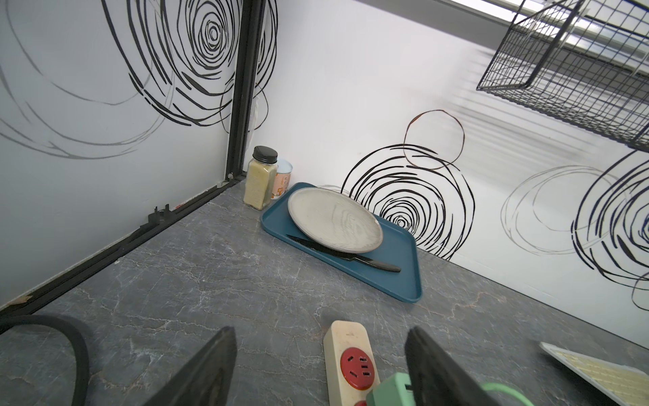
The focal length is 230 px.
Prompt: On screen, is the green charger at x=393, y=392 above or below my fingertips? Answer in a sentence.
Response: The green charger at x=393, y=392 appears below the fingertips in the 2D image.

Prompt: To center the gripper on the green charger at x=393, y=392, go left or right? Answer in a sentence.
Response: The lateral correction needed for the green charger at x=393, y=392 is to the right.

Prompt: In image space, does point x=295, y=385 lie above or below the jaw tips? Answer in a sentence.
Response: Point x=295, y=385 appears below the jaw tips in the photo.

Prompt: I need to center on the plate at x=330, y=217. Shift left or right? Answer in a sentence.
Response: Relative to the gripper, the plate at x=330, y=217 is on the right.

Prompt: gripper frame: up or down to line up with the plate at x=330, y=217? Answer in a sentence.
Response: In the gripper's own frame, the vertical direction toward the plate at x=330, y=217 is down.

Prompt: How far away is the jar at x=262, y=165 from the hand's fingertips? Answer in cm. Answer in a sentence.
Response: The jar at x=262, y=165 lies roughly 34 centimeters from the fingertips.

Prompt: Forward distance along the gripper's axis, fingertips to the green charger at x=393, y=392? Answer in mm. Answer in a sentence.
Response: Only counting the approach direction, the green charger at x=393, y=392 is forward of the fingertip plane by 35 millimeters.

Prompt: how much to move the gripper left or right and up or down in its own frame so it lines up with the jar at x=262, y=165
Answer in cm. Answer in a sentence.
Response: The alignment correction needed for the jar at x=262, y=165 in the gripper frame is 11 centimeters to the left and 3 centimeters down.

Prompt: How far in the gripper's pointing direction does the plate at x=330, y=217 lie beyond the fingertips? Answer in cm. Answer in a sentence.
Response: For the fingertips to be even with the plate at x=330, y=217, the arm must advance 35 centimeters.

